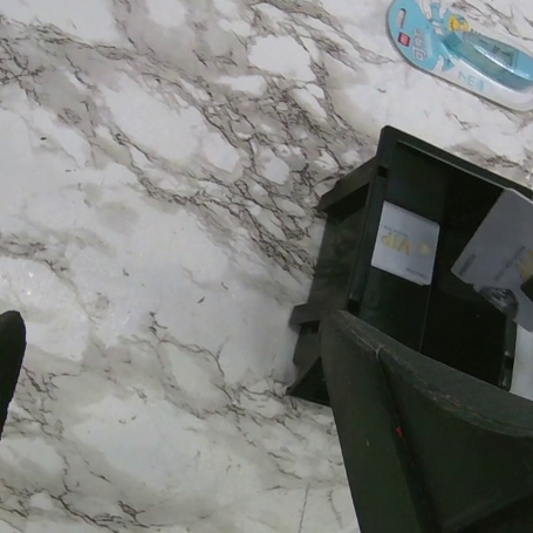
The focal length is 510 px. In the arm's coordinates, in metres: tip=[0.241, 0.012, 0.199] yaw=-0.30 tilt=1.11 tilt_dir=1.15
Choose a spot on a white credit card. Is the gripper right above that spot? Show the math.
White credit card: pixel (521, 246)
Spot straight below the gripper: (110, 349)
Error right in the image ≈ 0.184 m
Error up in the image ≈ 0.044 m
Image right, in the arm's axes = (cos(yaw), sin(yaw)) = (cos(-0.30), sin(-0.30)) = (0.955, -0.296)
Image up, in the arm's axes = (-sin(yaw), cos(yaw)) = (0.296, 0.955)
Move = error right × image right + error up × image up = 0.184 × (0.955, -0.296) + 0.044 × (0.296, 0.955) = (0.189, -0.012) m
New position = tip + move = (0.241, 0.012) + (0.189, -0.012) = (0.430, 0.000) m
Length of the move = √(0.189² + (-0.012)²) = 0.189 m
Lined up (within 0.02 m)? 0.189 ≥ 0.02, so no
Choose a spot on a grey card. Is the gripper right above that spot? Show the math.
Grey card: pixel (404, 252)
Spot straight below the gripper: (110, 349)
Error right in the image ≈ 0.225 m
Error up in the image ≈ 0.077 m
Image right, in the arm's axes = (cos(yaw), sin(yaw)) = (cos(-0.30), sin(-0.30)) = (0.955, -0.296)
Image up, in the arm's axes = (-sin(yaw), cos(yaw)) = (0.296, 0.955)
Move = error right × image right + error up × image up = 0.225 × (0.955, -0.296) + 0.077 × (0.296, 0.955) = (0.238, 0.007) m
New position = tip + move = (0.241, 0.012) + (0.238, 0.007) = (0.479, 0.019) m
Length of the move = √(0.238² + 0.007²) = 0.238 m
Lined up (within 0.02 m)? 0.238 ≥ 0.02, so no
